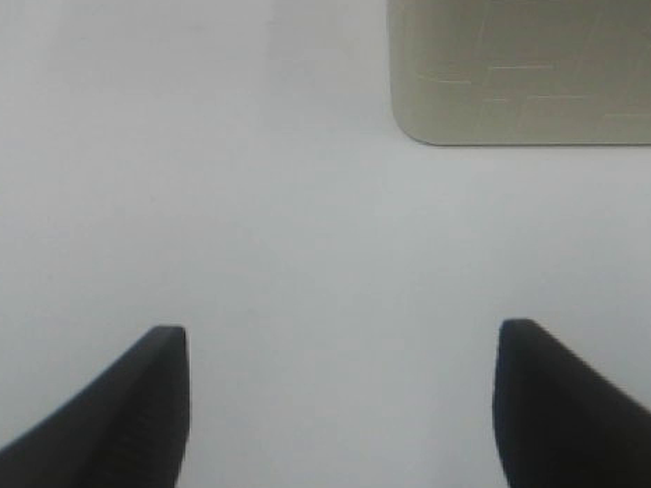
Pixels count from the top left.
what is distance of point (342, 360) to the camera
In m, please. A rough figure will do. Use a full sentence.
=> From where the picture was taken, point (342, 360) is about 0.37 metres away.
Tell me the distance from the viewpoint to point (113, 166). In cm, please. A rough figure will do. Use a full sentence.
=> Point (113, 166) lies at roughly 45 centimetres from the camera.
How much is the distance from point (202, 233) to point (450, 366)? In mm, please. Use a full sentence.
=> Taking depth into account, point (202, 233) and point (450, 366) are 162 millimetres apart.
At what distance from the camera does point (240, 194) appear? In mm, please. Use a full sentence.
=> In camera coordinates, point (240, 194) has a depth of 432 millimetres.
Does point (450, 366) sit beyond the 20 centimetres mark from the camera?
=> Yes
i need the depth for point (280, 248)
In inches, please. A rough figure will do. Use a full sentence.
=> Point (280, 248) appears at a camera distance of 16 inches.
